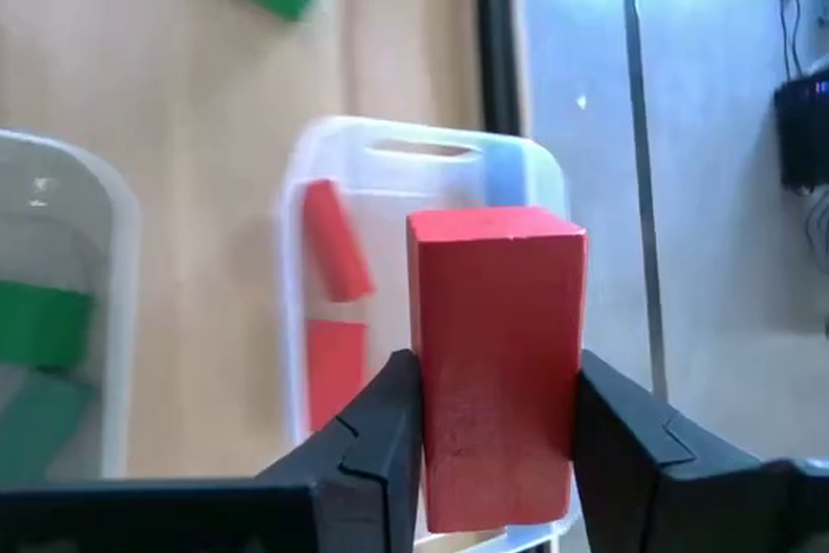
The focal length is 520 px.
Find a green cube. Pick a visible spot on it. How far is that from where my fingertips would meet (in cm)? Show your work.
Where the fingertips would meet: pixel (492, 374), depth: about 10.9 cm
Green cube: pixel (30, 319), depth: about 20.0 cm
Forward = object depth - fingertip depth = 20.0 - 10.9 = 9.1 cm
Right of the fingertips: about -17.2 cm
Down from the fingertips: about -0.6 cm
Total distance = sqrt(forward^2 + right^2 + down^2) = sqrt(9.1^2 + (-17.2)^2 + (-0.6)^2) = 19.5 cm
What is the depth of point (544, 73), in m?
1.597
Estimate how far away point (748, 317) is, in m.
2.186
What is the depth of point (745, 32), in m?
2.284
